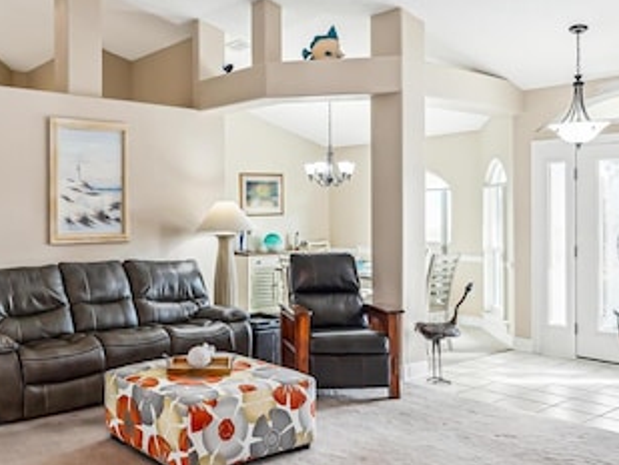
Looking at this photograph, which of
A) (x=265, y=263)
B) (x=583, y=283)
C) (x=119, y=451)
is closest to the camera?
(x=119, y=451)

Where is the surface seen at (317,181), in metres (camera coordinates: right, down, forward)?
(0.08, -0.68, 8.92)

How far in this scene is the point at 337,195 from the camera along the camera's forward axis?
32.9 feet

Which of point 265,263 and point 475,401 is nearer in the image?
point 475,401

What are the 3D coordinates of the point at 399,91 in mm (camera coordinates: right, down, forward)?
(730, -1178, 5623)

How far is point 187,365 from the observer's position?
3961 mm

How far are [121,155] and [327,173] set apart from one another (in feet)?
10.4

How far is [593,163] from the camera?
6.25 metres

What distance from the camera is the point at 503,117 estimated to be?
23.3ft

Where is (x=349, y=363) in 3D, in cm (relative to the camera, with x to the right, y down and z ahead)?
(28, 97, 501)

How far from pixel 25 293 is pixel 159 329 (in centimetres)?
105

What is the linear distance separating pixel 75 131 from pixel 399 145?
9.03 ft

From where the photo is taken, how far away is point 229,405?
3.48 m

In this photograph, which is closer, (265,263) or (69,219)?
(69,219)

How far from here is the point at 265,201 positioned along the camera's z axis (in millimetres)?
9348

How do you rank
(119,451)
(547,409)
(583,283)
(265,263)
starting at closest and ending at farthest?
(119,451)
(547,409)
(583,283)
(265,263)

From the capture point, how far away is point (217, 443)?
3.42 meters

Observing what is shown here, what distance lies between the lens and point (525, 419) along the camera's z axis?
15.1 feet

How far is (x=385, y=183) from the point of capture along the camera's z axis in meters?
5.72

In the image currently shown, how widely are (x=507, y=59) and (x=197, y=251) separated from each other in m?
3.36

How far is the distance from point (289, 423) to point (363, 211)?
19.9 ft

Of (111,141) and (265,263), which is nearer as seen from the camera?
(111,141)

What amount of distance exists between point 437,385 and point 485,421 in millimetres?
1004
